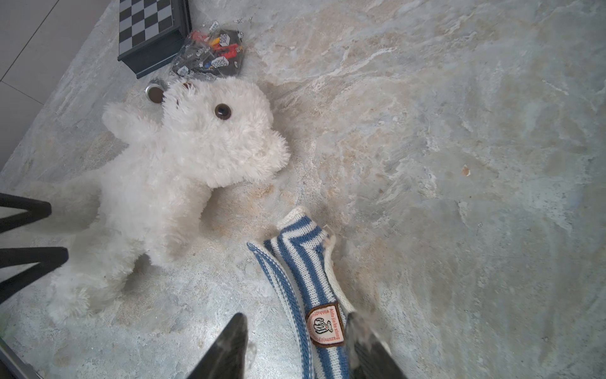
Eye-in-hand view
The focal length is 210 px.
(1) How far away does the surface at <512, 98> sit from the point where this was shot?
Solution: 23 centimetres.
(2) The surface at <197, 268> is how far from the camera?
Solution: 27 centimetres.
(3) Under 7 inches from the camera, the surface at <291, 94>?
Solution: No.
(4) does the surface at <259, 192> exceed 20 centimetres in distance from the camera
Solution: Yes.
